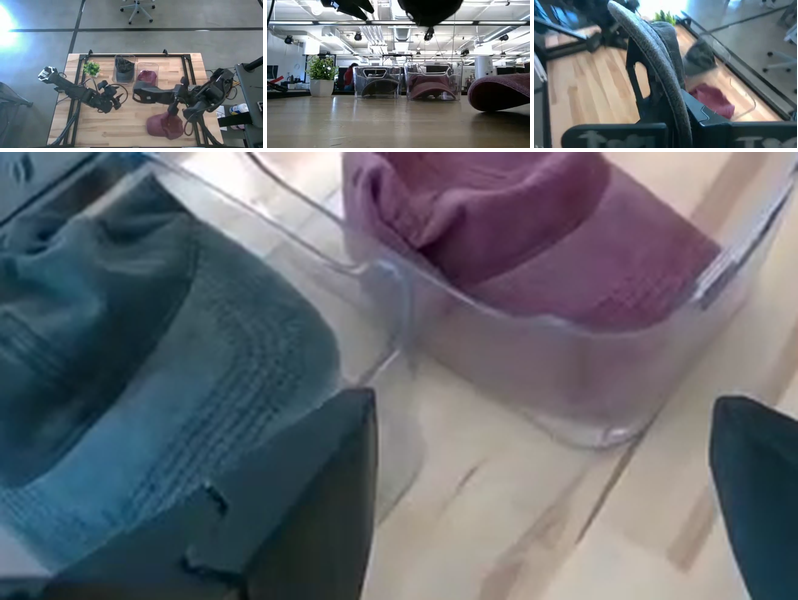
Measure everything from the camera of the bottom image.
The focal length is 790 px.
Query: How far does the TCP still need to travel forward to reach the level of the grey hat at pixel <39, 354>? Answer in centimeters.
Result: 16.8
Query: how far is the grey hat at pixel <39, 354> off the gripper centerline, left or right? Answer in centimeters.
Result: left 17.5
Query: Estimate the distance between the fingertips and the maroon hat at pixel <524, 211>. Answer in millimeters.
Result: 253
